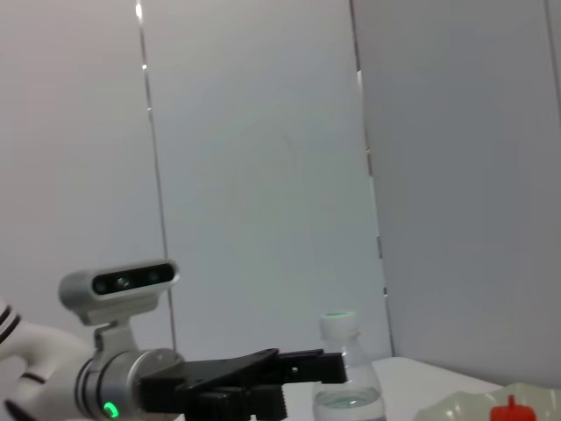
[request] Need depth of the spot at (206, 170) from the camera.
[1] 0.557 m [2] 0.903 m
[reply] [2]
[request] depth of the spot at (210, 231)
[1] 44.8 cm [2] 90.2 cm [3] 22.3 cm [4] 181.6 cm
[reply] [2]
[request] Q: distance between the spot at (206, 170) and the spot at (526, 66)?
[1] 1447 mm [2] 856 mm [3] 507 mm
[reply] [3]
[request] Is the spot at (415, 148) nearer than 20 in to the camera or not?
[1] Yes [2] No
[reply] [2]
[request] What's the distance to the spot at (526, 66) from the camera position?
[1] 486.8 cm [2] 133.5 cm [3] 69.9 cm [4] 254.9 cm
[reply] [3]
